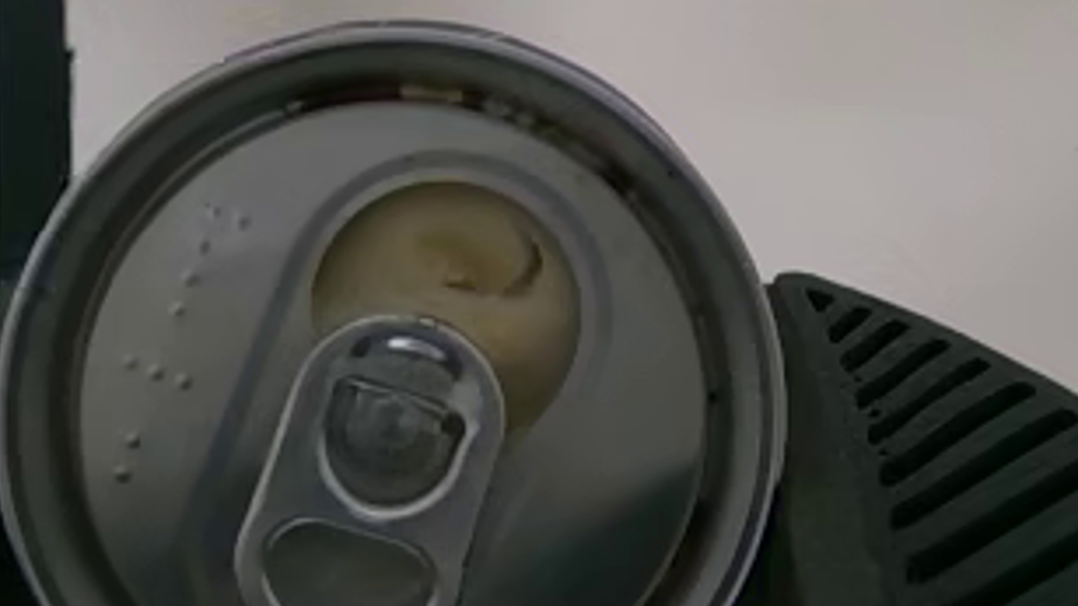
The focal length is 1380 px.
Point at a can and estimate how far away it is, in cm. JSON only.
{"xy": [390, 408], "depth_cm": 9.1}
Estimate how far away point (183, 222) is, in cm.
9.7
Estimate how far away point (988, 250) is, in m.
0.356
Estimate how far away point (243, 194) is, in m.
0.097
